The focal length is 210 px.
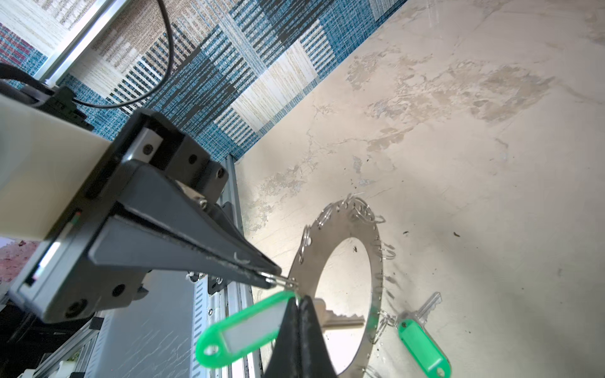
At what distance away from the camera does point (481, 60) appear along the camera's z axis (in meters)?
0.320

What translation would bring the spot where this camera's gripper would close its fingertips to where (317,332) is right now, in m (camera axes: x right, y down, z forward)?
(0.007, -0.005, -0.024)

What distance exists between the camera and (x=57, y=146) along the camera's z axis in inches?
3.40

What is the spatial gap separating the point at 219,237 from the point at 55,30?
0.654 m

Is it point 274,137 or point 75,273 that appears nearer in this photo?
point 75,273

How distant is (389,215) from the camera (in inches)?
11.01

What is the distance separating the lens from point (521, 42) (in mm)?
298

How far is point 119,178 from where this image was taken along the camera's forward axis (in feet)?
0.331

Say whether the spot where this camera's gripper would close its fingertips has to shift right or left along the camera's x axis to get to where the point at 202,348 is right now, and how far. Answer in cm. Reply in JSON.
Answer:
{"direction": "left", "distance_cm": 3.9}

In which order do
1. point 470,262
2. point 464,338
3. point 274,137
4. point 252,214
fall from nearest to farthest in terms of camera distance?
point 464,338 → point 470,262 → point 252,214 → point 274,137

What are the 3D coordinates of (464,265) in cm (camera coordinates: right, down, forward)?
(16.3, 7.3, 21.0)

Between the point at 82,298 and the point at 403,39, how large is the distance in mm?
605

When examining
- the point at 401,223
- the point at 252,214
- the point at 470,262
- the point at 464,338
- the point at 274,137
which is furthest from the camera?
the point at 274,137

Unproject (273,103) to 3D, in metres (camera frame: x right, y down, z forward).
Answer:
(-0.080, -0.237, 0.649)

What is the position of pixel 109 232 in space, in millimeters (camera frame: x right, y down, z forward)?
(-83, 19, 93)

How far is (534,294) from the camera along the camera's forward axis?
175 millimetres

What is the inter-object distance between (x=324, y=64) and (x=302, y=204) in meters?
0.450

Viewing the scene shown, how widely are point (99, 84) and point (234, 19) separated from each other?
13.96 inches

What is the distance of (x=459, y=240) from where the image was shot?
223 mm

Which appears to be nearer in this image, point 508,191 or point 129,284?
point 129,284

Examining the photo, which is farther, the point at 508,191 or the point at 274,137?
the point at 274,137

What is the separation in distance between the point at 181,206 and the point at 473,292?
9.88 inches

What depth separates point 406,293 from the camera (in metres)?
0.225

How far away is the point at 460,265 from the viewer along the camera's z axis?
21.1 cm

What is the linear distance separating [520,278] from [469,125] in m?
0.181

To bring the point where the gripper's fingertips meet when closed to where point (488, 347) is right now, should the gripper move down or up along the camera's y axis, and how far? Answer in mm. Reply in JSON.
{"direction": "down", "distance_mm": 74}

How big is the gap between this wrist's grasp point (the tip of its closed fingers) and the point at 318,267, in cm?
3.1
